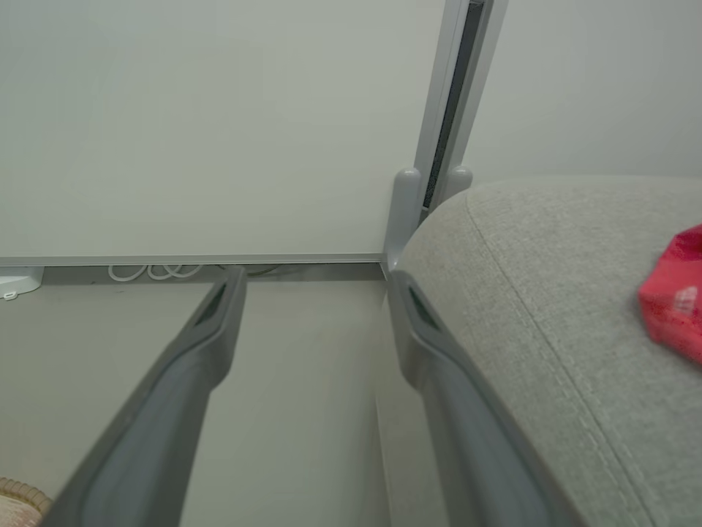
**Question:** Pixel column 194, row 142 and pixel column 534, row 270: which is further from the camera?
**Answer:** Pixel column 194, row 142

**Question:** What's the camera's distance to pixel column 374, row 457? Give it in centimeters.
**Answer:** 44.6 cm

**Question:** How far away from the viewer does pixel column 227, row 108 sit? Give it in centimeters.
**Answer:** 45.9 cm

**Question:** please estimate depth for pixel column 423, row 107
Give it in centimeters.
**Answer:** 49.9 cm

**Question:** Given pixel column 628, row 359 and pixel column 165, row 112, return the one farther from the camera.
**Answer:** Pixel column 165, row 112

